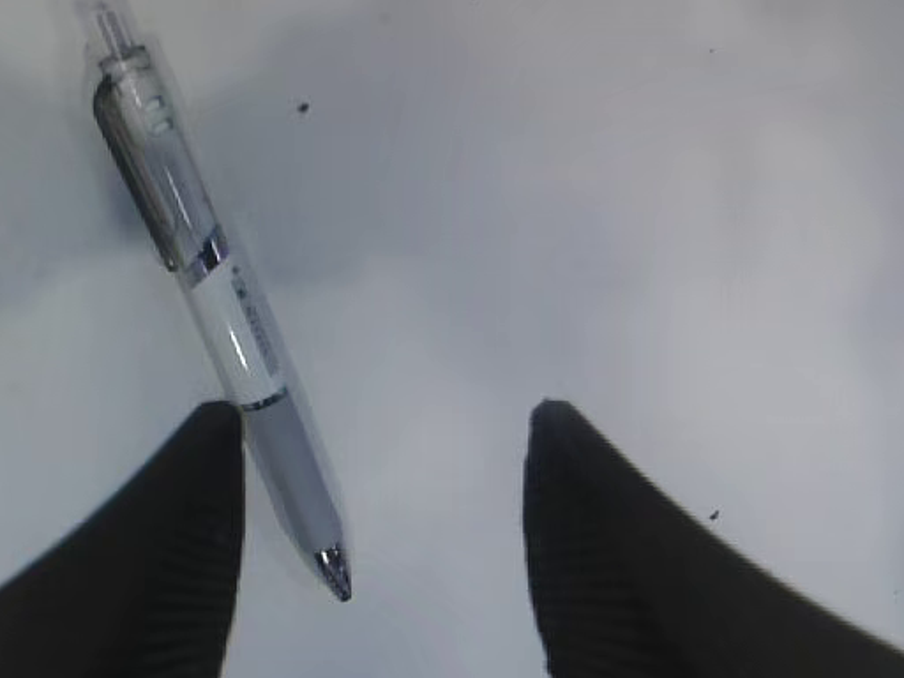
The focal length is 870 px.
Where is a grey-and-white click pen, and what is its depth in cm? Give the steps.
Location: (219, 309)
Edges: (85, 4), (350, 582)
Apparent size = √((350 − 85)² + (582 − 4)²) = 636 px
Physical size ≈ 14.9 cm
Distance = focal length × physical size ÷ apparent size = 870 × 14.9 ÷ 636 = 20.4 cm
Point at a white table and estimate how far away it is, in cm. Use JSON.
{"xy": [654, 193], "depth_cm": 24.4}
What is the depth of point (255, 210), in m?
0.20
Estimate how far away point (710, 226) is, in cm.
25.1
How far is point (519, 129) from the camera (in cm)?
22.9
